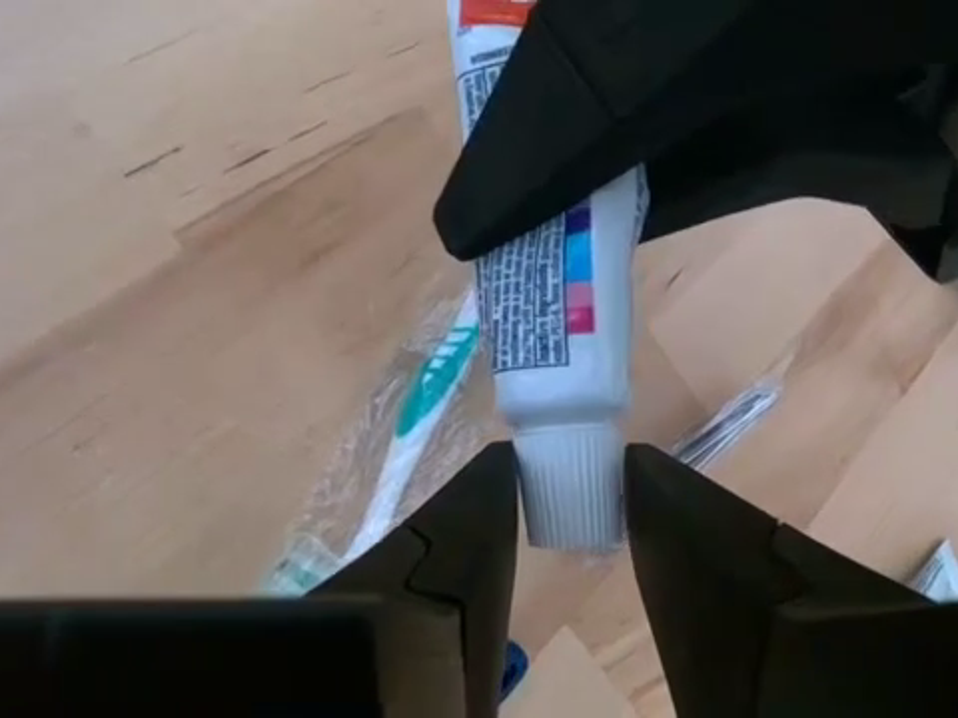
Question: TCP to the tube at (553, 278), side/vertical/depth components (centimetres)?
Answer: left: 0.4, up: 3.4 and forward: 0.2

